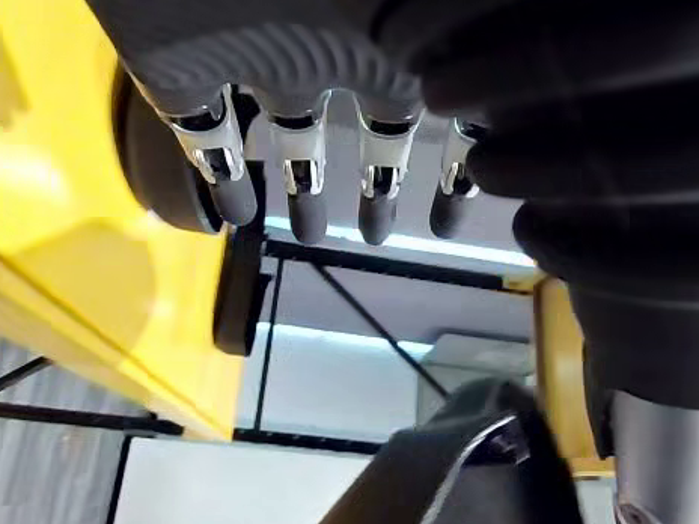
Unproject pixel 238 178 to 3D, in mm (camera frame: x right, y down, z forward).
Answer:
(-37, -28, 164)

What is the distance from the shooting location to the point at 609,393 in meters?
0.085

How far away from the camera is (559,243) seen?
66mm

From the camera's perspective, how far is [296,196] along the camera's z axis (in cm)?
18.4

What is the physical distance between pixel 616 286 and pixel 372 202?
0.137m

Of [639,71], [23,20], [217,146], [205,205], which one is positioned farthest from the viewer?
[205,205]

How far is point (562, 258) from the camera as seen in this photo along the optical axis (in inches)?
2.59

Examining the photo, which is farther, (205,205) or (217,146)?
(205,205)

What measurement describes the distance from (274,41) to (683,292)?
7.4 centimetres

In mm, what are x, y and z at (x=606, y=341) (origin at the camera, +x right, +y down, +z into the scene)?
(43, 13, 71)

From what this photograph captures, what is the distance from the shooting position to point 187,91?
10.3cm

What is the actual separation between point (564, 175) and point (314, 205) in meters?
0.139

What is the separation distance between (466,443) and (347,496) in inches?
1.72

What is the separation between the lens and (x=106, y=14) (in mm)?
85

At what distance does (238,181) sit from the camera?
16.4 cm

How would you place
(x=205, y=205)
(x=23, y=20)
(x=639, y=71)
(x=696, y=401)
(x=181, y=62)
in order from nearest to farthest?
(x=639, y=71) → (x=696, y=401) → (x=181, y=62) → (x=23, y=20) → (x=205, y=205)

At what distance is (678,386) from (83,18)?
0.287 m

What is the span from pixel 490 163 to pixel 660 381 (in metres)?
0.046

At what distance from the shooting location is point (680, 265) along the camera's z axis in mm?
54

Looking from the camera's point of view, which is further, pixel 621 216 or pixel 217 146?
pixel 217 146

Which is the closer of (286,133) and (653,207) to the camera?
(653,207)

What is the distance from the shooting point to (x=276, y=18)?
7.5cm

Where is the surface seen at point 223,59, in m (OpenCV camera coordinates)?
(-0.022, -0.036, 0.089)
